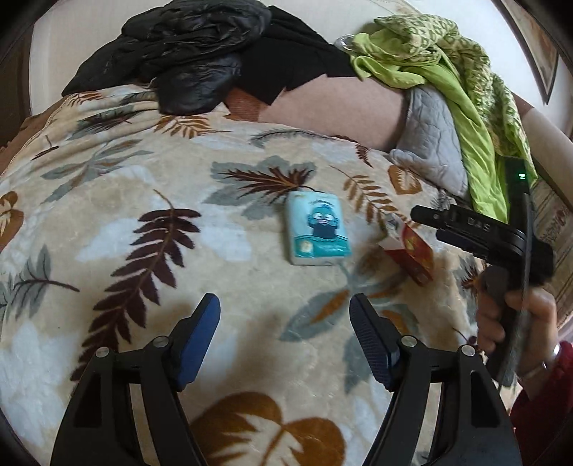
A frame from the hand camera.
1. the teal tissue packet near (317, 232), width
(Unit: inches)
2.2 in
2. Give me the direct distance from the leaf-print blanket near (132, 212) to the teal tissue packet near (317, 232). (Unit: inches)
They're about 7.1 in apart.
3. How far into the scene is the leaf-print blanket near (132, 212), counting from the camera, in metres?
It's 0.175 m away.
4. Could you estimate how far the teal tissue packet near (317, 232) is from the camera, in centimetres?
I'd say 20.0 cm.
